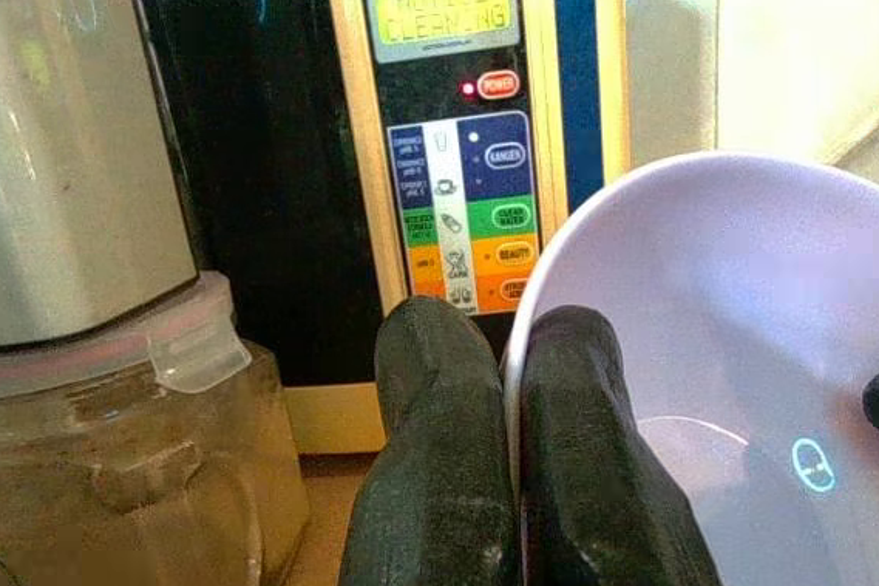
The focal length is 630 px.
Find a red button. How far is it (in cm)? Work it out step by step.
Position in the image: (498, 84)
Opposite edges: (476, 85), (519, 85)
Apparent size = 519 - 476 = 43 px
Real size ~ 2.0 cm
Distance from the camera = focal length * real size / apparent size = 630 * 2.0 / 43 = 29.3 cm
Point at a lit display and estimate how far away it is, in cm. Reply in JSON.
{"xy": [441, 8], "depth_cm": 28.3}
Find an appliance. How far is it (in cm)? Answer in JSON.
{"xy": [484, 160], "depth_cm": 30.5}
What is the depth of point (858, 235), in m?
0.146
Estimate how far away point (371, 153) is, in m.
0.306
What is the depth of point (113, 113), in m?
0.220
